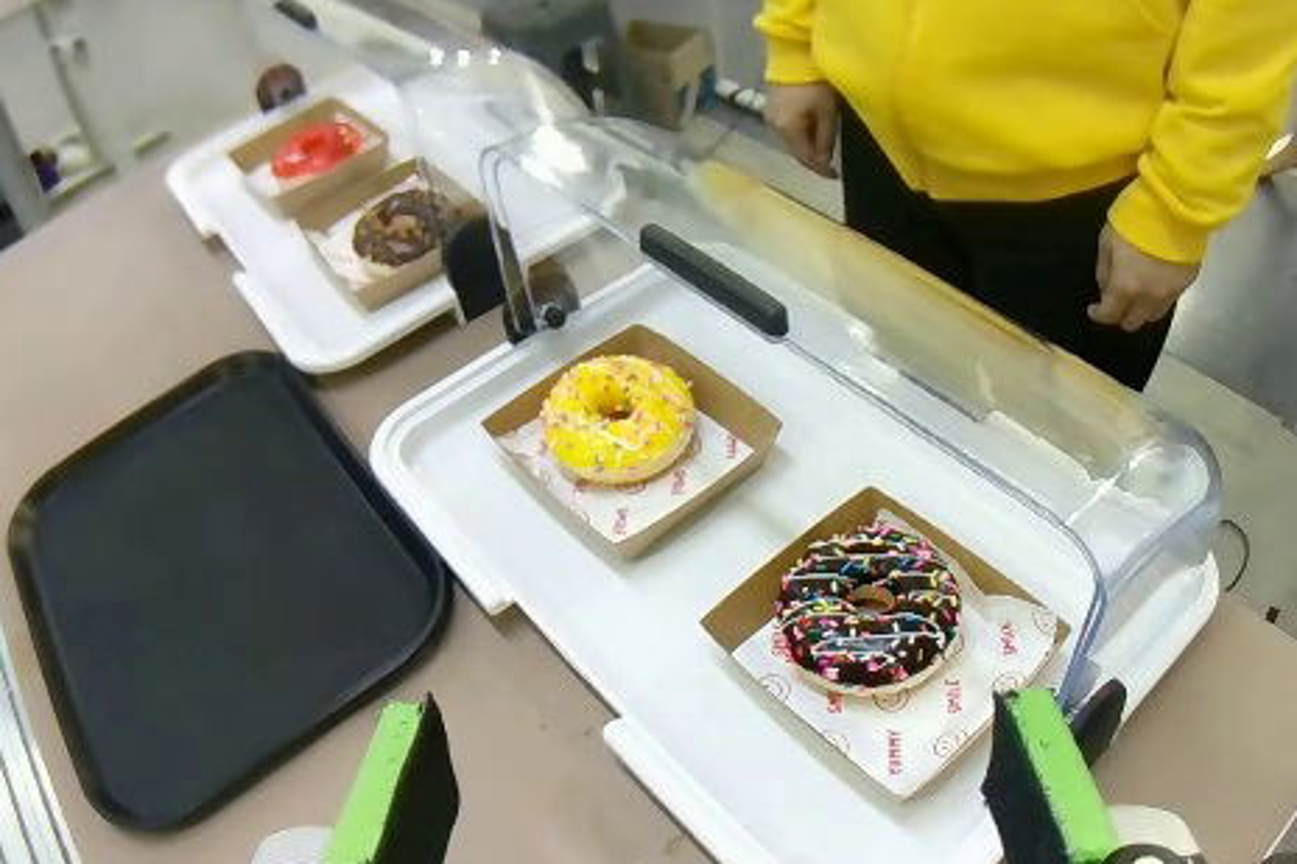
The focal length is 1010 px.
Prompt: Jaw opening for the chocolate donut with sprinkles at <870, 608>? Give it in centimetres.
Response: 9.0

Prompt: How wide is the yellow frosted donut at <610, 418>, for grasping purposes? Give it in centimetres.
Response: 9.3

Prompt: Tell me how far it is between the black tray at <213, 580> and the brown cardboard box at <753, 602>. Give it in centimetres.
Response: 35.1

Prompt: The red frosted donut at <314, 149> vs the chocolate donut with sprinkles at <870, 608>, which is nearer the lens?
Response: chocolate donut with sprinkles

